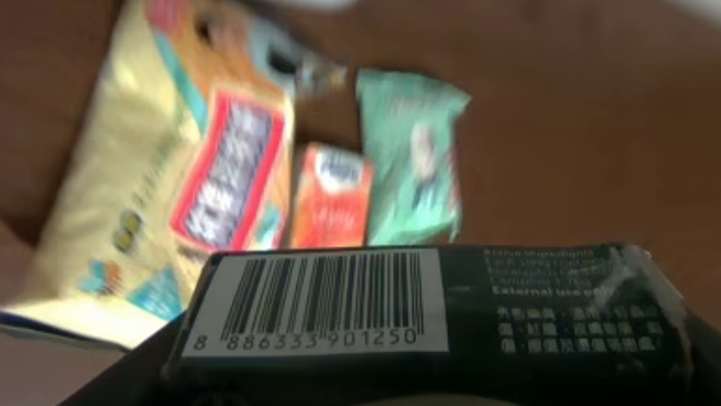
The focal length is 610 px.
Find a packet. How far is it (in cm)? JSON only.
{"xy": [175, 191], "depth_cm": 30.9}
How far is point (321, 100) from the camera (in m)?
0.41
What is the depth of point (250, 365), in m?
0.07
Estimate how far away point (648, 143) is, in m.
0.68
